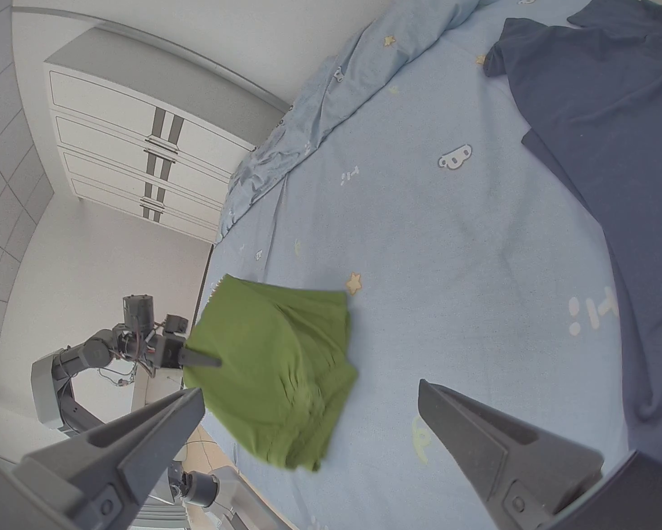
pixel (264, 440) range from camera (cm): 27.4
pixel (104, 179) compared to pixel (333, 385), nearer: pixel (333, 385)
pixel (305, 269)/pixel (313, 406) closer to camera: pixel (313, 406)
